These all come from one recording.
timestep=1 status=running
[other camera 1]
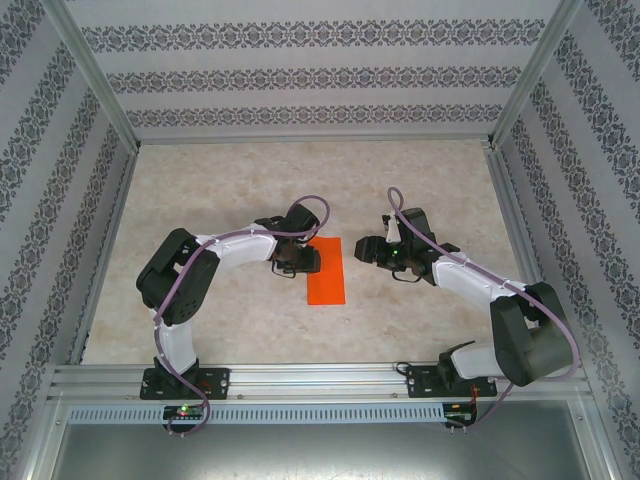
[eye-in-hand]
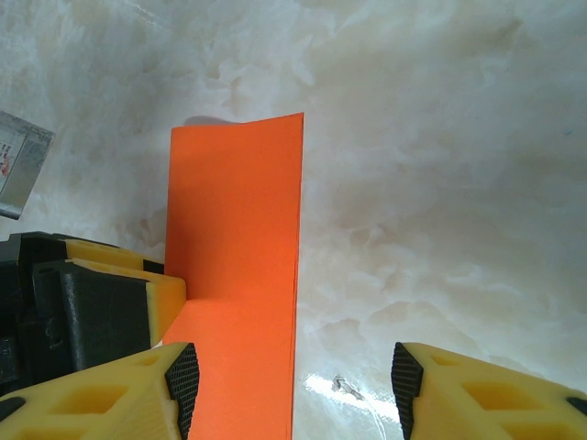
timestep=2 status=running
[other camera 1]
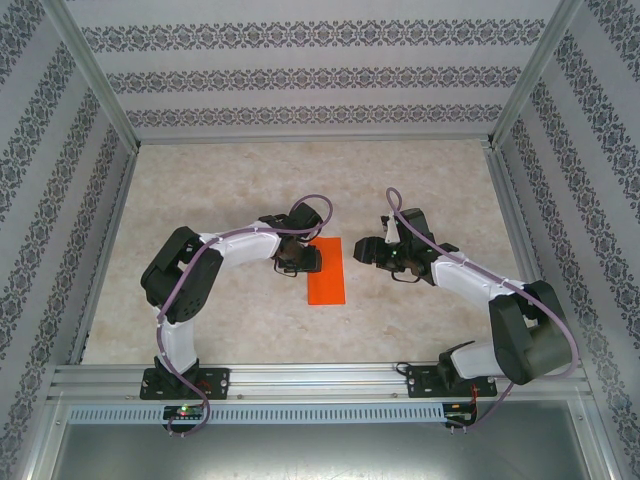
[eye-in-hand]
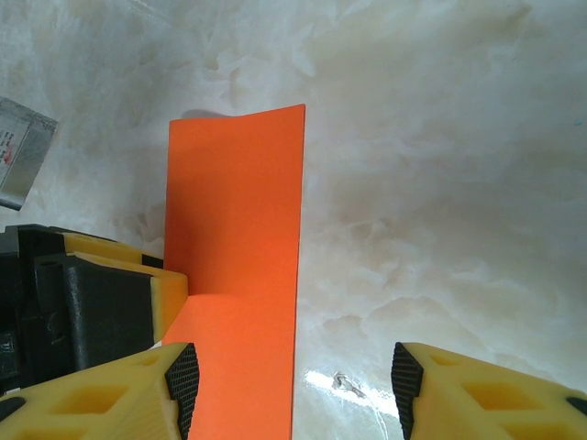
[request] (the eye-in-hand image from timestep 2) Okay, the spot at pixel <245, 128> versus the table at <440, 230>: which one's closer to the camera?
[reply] The table at <440, 230>.
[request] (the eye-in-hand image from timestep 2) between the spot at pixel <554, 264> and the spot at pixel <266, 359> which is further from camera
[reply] The spot at pixel <266, 359>.
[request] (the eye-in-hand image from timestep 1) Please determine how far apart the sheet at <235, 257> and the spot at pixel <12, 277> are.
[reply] 4.0 inches.
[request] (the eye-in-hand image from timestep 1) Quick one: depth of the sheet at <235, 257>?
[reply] 8.0 inches.
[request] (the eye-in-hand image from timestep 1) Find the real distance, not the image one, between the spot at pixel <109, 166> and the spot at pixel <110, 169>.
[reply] 0.1 inches.
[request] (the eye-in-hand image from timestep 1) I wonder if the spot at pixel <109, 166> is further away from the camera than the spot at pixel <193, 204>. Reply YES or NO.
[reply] YES.
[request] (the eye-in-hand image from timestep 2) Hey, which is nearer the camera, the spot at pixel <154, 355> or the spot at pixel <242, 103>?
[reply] The spot at pixel <154, 355>.
